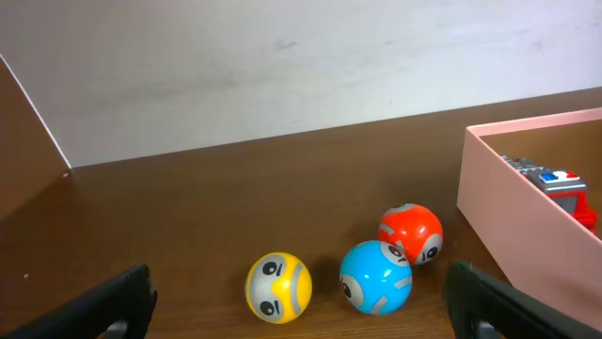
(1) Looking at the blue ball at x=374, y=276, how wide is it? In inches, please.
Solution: 2.2 in
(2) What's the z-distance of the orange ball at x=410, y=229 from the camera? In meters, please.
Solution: 0.272 m
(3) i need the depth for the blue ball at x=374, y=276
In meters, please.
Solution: 0.233 m
